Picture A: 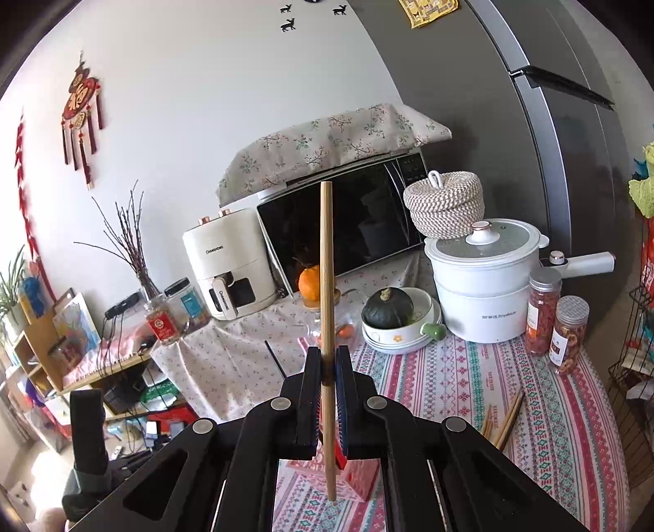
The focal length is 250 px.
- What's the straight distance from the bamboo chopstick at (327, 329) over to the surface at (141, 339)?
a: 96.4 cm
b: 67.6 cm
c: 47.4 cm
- a
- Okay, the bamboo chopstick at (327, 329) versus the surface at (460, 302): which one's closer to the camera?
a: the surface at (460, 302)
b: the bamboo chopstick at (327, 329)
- b
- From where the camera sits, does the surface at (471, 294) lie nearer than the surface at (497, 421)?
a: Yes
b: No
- b
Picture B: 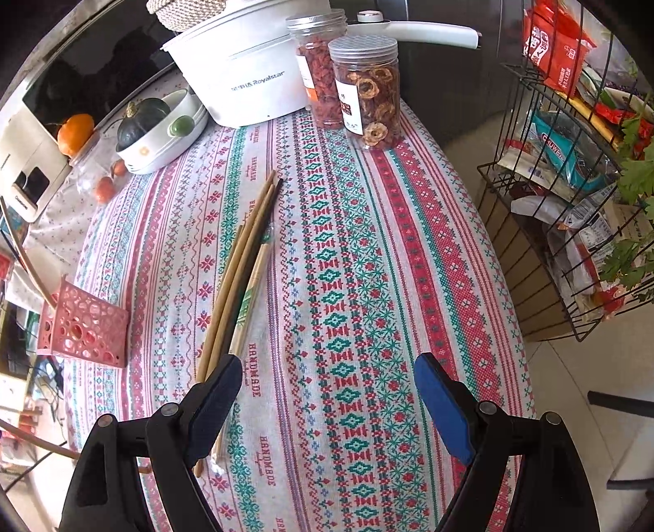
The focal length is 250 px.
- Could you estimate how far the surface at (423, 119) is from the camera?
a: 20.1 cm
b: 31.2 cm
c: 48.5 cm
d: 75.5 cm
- c
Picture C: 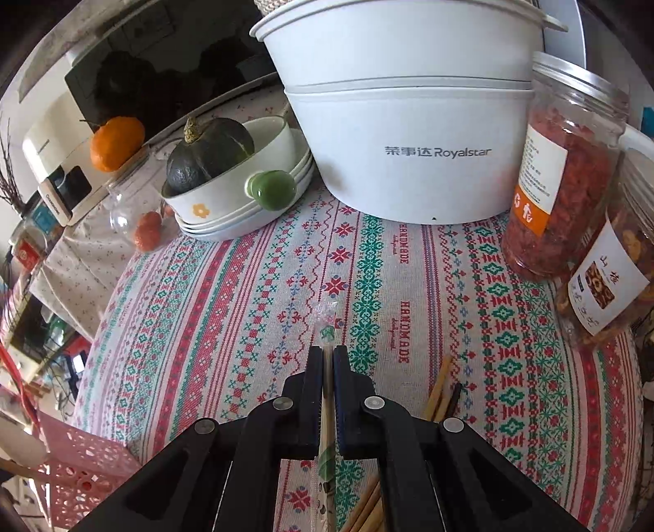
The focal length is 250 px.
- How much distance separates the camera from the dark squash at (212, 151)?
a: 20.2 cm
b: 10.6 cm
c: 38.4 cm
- a
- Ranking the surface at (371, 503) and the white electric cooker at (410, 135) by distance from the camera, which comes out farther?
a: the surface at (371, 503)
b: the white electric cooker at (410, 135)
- b
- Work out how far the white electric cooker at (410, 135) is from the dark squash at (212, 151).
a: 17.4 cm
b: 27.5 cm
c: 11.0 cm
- a
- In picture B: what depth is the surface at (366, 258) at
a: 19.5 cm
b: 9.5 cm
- a
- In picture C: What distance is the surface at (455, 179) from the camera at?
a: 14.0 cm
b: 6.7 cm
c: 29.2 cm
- a
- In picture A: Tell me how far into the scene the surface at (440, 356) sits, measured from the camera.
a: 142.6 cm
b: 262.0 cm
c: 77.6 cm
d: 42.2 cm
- d
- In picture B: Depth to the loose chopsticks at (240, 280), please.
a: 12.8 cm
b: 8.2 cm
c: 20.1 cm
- c
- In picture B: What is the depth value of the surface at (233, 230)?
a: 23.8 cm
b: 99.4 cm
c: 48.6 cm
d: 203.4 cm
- a
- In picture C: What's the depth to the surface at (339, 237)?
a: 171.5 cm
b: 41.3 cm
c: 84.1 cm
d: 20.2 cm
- d
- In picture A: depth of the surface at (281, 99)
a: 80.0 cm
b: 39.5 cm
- a
